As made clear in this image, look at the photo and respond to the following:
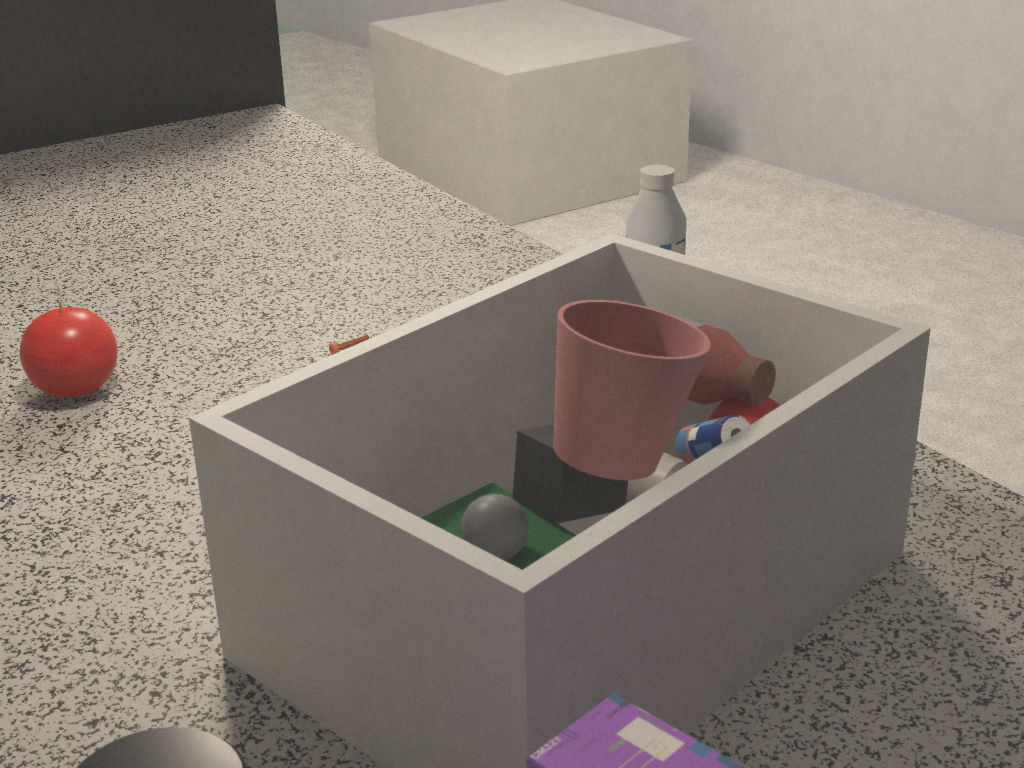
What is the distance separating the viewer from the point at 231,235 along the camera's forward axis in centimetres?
154.5

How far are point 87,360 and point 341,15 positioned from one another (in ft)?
14.516

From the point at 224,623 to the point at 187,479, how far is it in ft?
0.775

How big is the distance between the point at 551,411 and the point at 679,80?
9.306ft

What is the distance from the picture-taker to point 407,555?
70.3 centimetres

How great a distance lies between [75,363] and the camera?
116.7 cm

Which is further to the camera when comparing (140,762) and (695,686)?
(695,686)

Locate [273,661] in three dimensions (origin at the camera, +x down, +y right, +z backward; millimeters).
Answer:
(165, -142, -840)

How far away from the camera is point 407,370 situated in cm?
91.3

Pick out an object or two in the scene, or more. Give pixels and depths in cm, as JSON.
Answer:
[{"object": "ball", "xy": [495, 525], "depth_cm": 81.6}, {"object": "cup", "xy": [621, 388], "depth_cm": 79.0}]

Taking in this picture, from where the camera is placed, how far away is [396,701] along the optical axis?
2.491ft

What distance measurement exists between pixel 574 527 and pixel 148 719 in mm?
324

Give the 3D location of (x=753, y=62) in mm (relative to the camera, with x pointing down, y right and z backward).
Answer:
(-892, 670, -3923)

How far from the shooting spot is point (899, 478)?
0.927 metres

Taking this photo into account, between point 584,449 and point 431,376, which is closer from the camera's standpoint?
point 584,449

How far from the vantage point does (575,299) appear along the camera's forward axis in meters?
1.022

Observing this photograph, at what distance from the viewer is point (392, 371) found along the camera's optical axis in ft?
2.961

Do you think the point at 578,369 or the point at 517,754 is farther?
the point at 578,369
